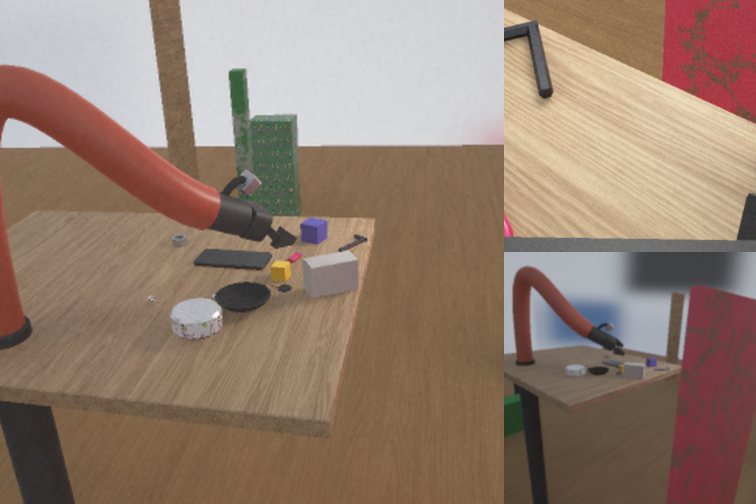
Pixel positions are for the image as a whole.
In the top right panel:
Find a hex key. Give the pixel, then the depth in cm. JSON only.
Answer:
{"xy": [534, 53], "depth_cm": 30.6}

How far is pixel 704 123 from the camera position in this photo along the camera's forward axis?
0.268 metres

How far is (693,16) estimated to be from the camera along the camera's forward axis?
0.743m

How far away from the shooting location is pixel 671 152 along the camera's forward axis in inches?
9.99

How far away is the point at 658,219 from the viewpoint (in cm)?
22.4

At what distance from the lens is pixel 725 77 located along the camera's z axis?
77.8 cm

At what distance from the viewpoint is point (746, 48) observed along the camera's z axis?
0.718 meters

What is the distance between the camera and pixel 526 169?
0.812ft

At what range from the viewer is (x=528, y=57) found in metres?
0.318
